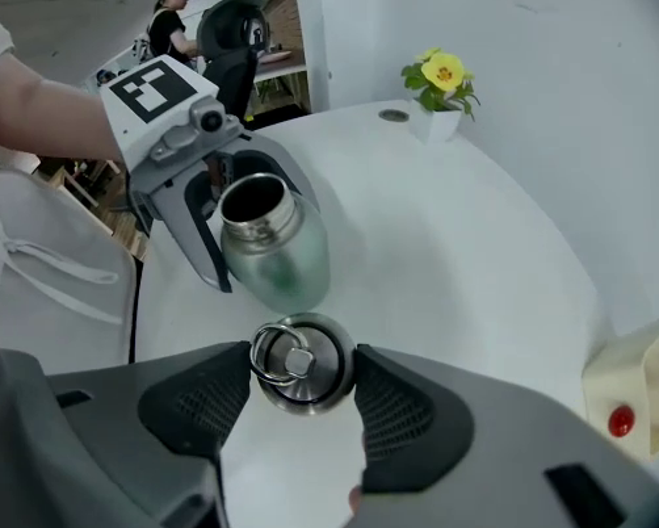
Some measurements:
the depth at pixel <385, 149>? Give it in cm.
About 30.6 cm.

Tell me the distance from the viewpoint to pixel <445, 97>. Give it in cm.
About 22.4 cm.

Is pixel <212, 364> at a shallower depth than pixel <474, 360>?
Yep.

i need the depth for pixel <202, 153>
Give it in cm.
About 12.5 cm.

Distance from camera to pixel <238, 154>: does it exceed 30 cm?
Nope.

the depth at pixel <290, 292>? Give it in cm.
About 14.1 cm.

